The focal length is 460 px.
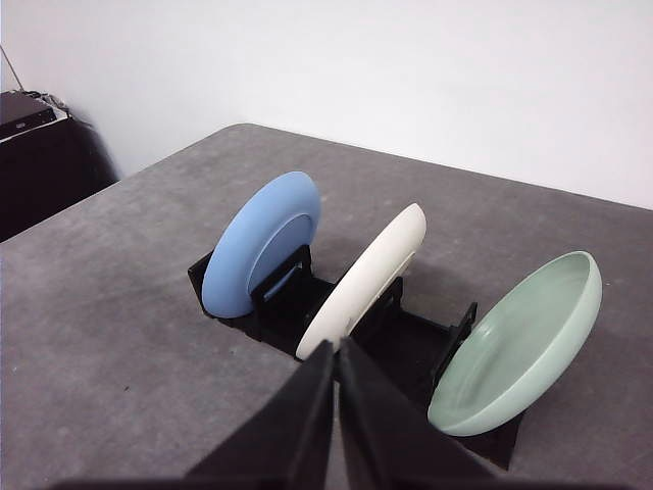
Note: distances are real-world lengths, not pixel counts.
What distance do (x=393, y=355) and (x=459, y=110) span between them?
464mm

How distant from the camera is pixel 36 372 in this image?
0.565m

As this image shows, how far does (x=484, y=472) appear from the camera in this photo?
69 millimetres

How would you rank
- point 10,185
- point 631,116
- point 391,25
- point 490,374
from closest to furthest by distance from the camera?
1. point 490,374
2. point 631,116
3. point 391,25
4. point 10,185

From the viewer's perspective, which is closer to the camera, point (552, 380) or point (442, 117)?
point (552, 380)

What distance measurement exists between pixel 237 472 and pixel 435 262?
1.966 ft

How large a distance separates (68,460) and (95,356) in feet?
0.458

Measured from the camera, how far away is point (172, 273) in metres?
0.695

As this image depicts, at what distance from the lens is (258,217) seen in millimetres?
470

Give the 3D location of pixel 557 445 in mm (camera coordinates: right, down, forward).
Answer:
(203, 185, 424)

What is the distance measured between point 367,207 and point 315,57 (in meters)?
0.340

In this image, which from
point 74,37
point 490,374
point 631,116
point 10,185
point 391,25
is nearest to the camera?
point 490,374

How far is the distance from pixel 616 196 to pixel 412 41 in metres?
0.404

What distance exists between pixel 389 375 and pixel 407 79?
536 millimetres

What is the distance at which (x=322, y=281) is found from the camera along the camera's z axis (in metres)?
0.623

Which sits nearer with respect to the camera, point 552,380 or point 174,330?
point 552,380

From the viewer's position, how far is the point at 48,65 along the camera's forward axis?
159.6 cm

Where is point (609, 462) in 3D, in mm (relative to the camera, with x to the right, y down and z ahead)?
(241, 193, 406)

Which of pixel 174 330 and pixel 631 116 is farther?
pixel 631 116

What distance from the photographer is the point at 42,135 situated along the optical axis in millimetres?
1549

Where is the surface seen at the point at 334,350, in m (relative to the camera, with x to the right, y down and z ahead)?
(0.000, 0.028, 0.120)

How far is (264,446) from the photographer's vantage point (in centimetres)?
7.4

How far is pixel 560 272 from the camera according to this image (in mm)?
425
